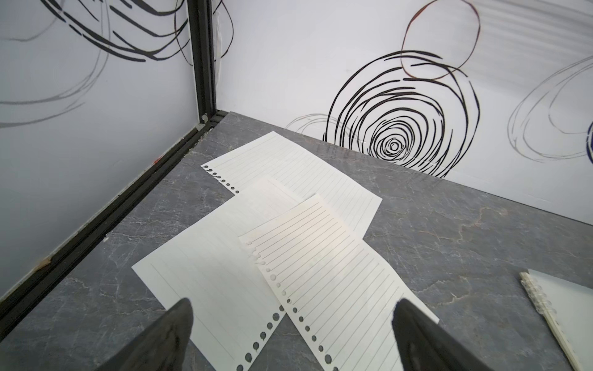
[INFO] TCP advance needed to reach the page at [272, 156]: 12 in
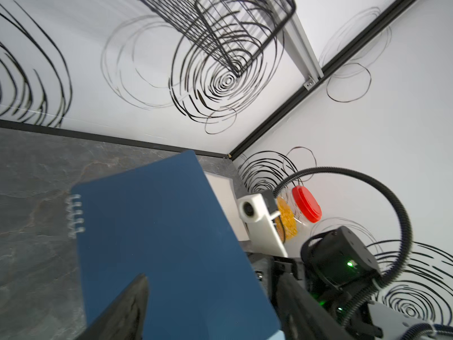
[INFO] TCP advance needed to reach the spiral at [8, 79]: 11 in
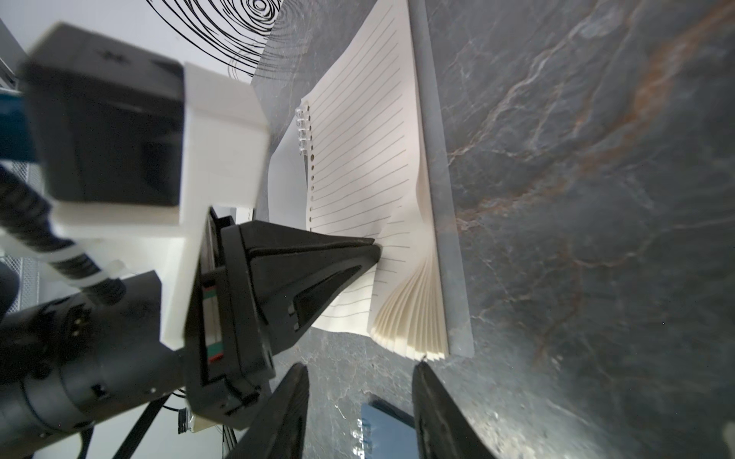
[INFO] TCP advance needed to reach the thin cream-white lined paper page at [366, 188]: 5 in
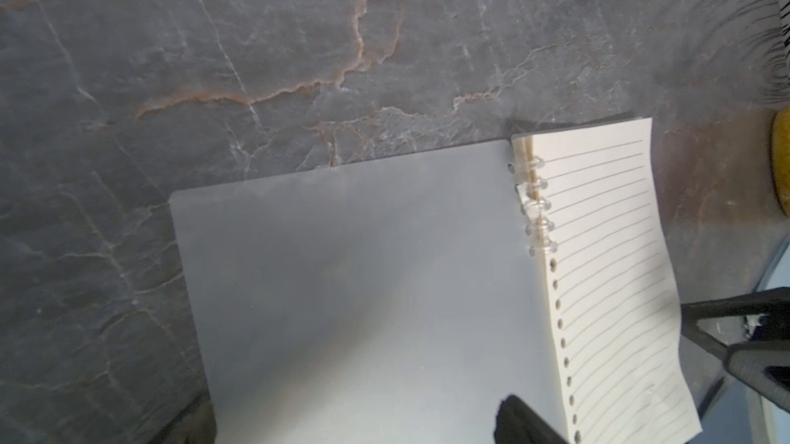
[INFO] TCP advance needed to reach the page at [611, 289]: 4 in
